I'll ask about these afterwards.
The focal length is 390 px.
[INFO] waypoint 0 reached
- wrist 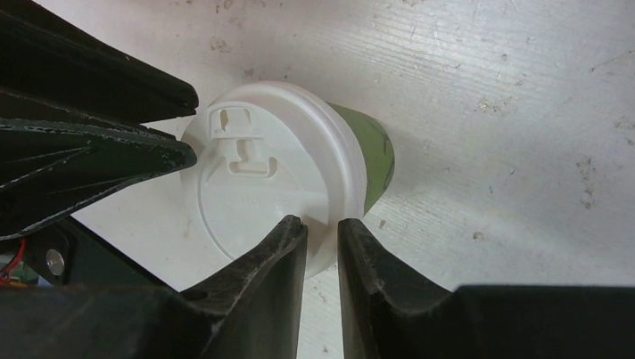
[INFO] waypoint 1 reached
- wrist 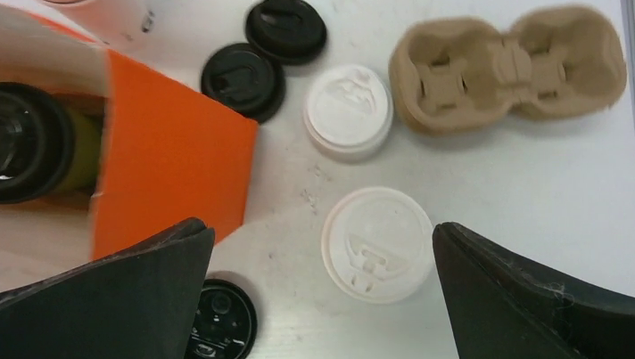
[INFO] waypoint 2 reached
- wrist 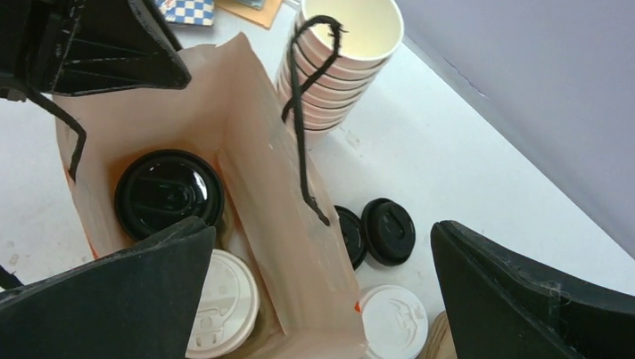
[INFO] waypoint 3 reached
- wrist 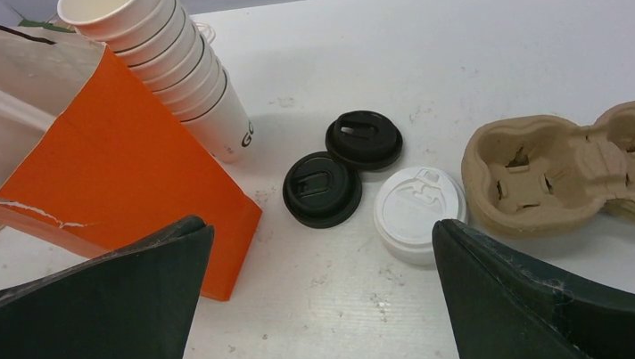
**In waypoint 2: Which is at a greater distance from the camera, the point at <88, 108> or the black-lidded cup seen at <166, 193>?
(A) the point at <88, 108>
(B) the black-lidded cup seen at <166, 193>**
(B)

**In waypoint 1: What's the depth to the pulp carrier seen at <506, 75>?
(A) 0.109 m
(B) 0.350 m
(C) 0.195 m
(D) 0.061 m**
(B)

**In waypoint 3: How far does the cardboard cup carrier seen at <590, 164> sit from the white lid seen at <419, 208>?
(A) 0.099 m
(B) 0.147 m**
(B)

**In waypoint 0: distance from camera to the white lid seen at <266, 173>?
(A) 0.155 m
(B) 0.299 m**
(A)

